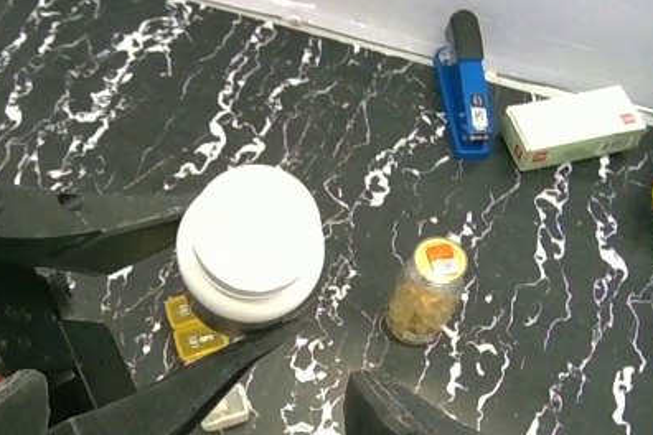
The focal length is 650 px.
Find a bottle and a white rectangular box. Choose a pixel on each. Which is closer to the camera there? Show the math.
Bottle: pixel (424, 299), depth ≈ 48.3 cm
White rectangular box: pixel (564, 129), depth ≈ 59.6 cm
Compare the depths: 48.3 < 59.6
Closer: bottle
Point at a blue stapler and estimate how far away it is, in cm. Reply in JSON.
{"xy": [457, 63], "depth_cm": 63.4}
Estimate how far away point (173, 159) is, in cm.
64.8
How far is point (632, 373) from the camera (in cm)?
51.9
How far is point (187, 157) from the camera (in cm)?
64.8
